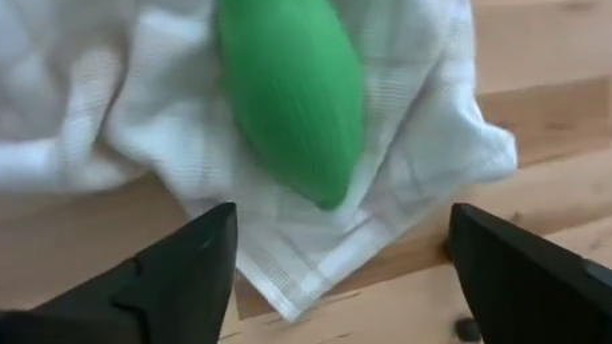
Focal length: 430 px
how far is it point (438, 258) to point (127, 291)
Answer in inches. 7.8 in.
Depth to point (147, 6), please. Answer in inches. 5.3 in.
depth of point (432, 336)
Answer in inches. 9.5 in.
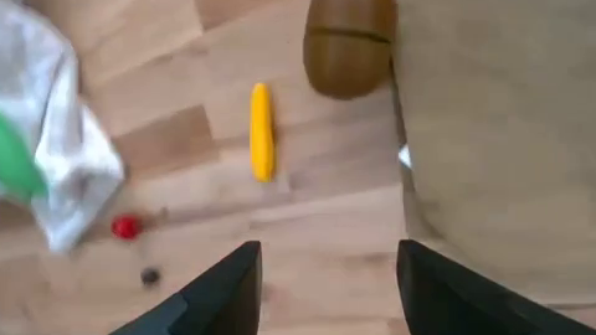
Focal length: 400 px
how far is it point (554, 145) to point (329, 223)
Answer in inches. 5.6 in.
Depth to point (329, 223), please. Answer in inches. 11.1 in.
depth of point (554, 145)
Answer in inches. 8.6 in.
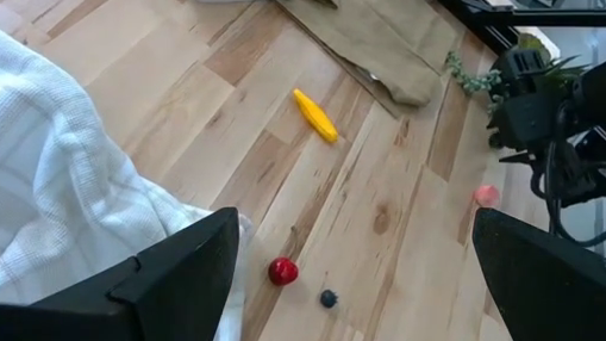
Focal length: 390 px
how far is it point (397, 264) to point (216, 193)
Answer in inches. 7.6 in.
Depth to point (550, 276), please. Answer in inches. 2.9 in.
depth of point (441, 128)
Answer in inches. 19.4 in.
